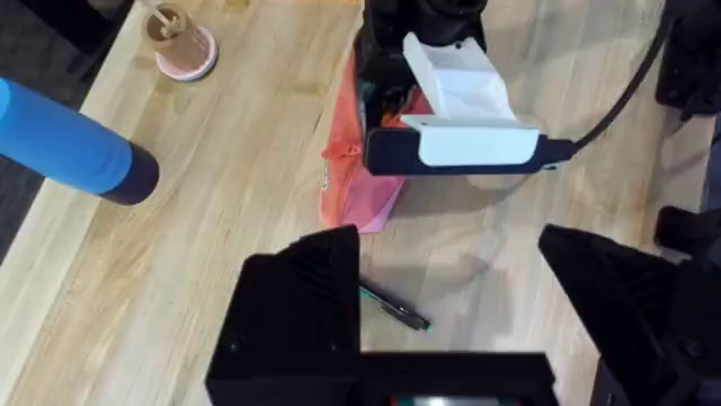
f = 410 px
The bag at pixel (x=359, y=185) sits 16.2 inches from the camera.
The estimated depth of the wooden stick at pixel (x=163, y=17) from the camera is 19.3 inches.
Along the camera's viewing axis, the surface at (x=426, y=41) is 12.4 inches out.
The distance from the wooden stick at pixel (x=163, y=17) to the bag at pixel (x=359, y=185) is 12.7 inches.
